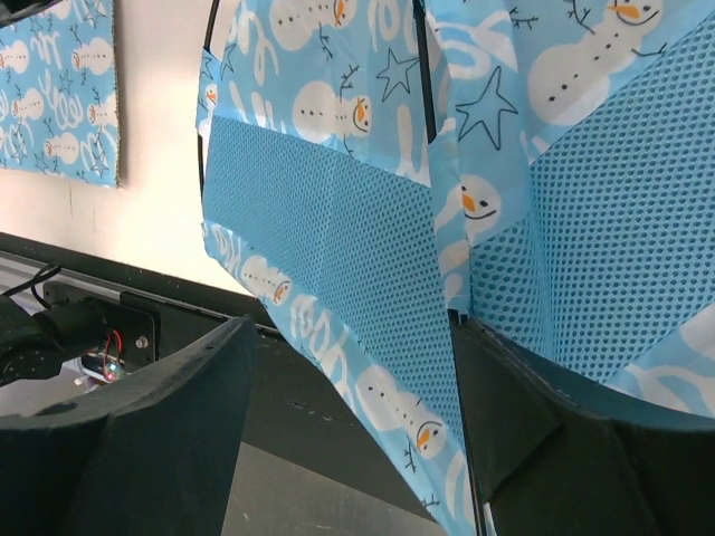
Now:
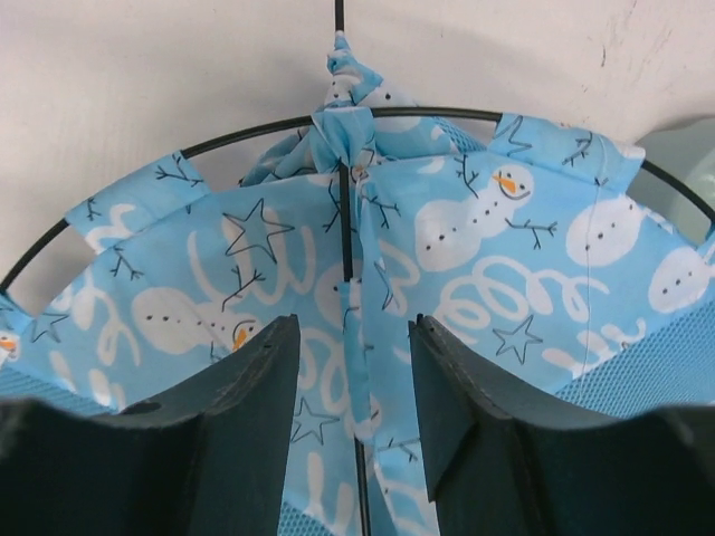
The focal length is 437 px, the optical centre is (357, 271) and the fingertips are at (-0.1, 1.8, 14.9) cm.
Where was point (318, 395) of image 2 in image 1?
[403, 41]
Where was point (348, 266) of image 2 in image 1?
out of view
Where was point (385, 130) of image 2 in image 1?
out of view
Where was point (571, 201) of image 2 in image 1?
out of view
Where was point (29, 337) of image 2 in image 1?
[220, 77]
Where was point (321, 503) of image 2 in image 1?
[411, 158]
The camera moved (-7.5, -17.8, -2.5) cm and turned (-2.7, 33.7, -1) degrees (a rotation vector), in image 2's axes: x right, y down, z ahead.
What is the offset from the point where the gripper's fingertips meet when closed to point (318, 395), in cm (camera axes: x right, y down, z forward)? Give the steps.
Same point in image 1: (403, 41)
Lens distortion: small
Without the rotation = (403, 41) rotated by (2.7, -33.7, 1) degrees = (130, -18)
Disparity in y = -18 - 395 = -413 px
Pixels from centre = -18 - 271 = -289 px
Depth = (focal length · move down - pixels from centre · move ahead) / disparity = (437 · (-17.8) - (-289) · (-2.5)) / (-413) = (-7778.6 - 722.5) / (-413) = -8501.1 / (-413) = 20.6 cm
Right of the camera = (x - centre x) · depth / focal length = (318 - 357) · 20.6 / 437 = -1.8 cm
Down from the camera = (y - centre y) · depth / focal length = (395 - 271) · 20.6 / 437 = 5.8 cm
Offset = (right, down, depth) - fingertips = (-1.8, 5.8, 20.6) - (-0.1, 1.8, 14.9) = (-1.7, 4.0, 5.7) cm
Between the fingers? no
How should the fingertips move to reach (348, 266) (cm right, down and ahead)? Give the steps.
Same point in image 1: out of view, so can't triangulate
Depth ≈ 18.6 cm
Right of the camera = (x - centre x) · depth / focal length = (348 - 357) · 18.6 / 437 = -0.4 cm
Down from the camera = (y - centre y) · depth / focal length = (266 - 271) · 18.6 / 437 = -0.2 cm
Offset = (right, down, depth) - fingertips = (-0.4, -0.2, 18.6) - (-0.1, 1.8, 14.9) = (-0.3, -2.0, 3.7) cm
Between the fingers? no
